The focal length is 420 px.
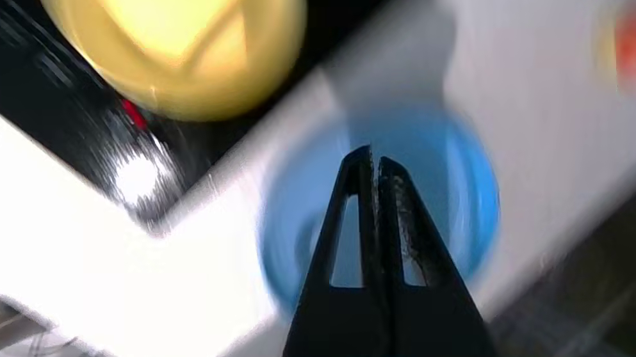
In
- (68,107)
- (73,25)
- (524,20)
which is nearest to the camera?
(73,25)

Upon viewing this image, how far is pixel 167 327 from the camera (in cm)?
32.2

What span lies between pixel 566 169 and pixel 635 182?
0.099 m

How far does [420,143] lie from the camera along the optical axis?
0.336m

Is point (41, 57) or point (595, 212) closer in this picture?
point (41, 57)

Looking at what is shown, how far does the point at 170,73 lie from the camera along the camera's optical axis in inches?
8.77

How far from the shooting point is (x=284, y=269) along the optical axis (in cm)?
32.9

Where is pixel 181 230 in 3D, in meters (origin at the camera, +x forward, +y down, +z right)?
(0.303, 0.037, -0.099)

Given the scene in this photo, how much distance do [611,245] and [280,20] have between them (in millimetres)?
436

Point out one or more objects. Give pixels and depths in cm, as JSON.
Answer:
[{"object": "yellow bowl", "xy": [169, 23], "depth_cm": 21.5}, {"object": "plate", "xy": [463, 189], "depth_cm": 35.8}]

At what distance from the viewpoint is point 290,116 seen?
300 mm

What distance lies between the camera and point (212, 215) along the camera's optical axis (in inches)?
12.03

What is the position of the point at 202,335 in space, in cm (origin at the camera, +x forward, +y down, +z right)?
(33.2, 12.5, -9.2)

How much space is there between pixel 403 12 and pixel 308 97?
0.094 metres

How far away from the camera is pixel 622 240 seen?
1.464 feet

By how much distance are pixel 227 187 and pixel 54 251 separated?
12.2 centimetres

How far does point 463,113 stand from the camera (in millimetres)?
341

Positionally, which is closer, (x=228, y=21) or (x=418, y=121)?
(x=228, y=21)
